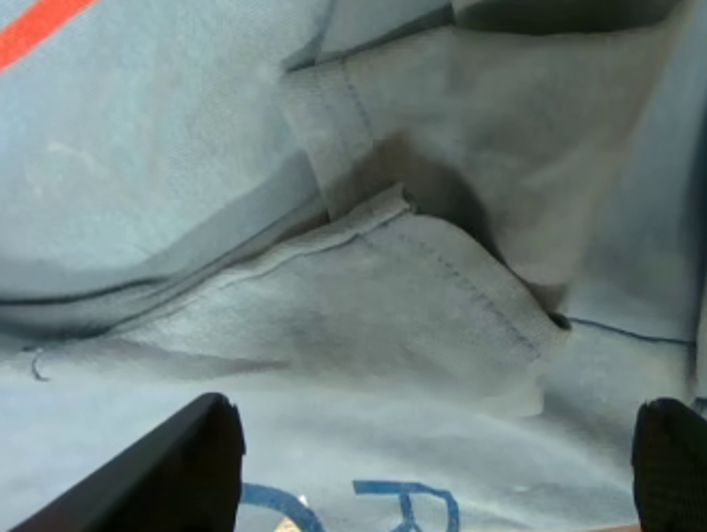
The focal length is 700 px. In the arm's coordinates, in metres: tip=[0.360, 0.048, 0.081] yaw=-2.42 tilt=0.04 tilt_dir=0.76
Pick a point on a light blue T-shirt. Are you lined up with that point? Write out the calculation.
Light blue T-shirt: at (367, 114)
Spot straight below the gripper: (449, 191)
Gap right in the image ≈ -0.019 m
Gap up in the image ≈ 0.018 m
Image right, in the arm's axes = (cos(yaw), sin(yaw)) = (cos(-2.42), sin(-2.42)) = (-0.751, -0.661)
Image up, in the arm's axes = (-sin(yaw), cos(yaw)) = (0.661, -0.751)
Move = gap right × image right + gap up × image up = -0.019 × (-0.751, -0.661) + 0.018 × (0.661, -0.751) = (0.026, -0.001) m
New position = tip + move = (0.360, 0.048) + (0.026, -0.001) = (0.386, 0.047) m
Length of the move = √(0.026² + (-0.001)²) = 0.026 m
Lined up (within 0.02 m)? 0.026 ≥ 0.02, so no
